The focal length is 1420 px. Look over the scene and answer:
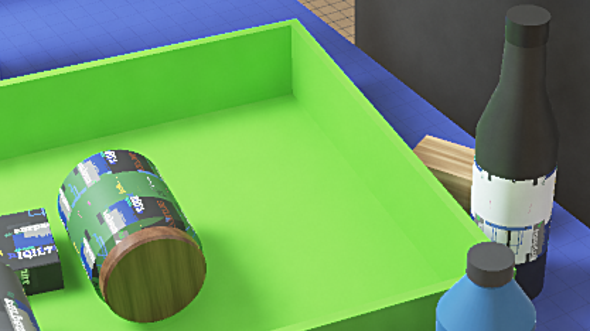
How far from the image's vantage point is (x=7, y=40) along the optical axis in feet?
4.659

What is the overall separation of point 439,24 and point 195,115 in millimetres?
427

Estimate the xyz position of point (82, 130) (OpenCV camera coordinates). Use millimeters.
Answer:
(-186, -30, 1254)

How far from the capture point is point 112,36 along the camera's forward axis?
1.424m

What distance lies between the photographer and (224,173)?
3.987 ft

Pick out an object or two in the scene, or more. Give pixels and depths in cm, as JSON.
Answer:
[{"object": "jar", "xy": [132, 236], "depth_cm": 101.0}]

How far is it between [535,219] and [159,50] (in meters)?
0.393

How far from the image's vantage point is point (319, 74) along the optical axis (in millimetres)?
1242

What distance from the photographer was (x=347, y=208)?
116.9 cm

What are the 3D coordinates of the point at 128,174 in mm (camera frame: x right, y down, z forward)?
(-125, 7, 1067)

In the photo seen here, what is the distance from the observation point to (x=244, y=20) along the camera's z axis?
1446 millimetres

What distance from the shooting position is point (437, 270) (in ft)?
3.583

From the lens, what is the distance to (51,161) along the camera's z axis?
1234 millimetres
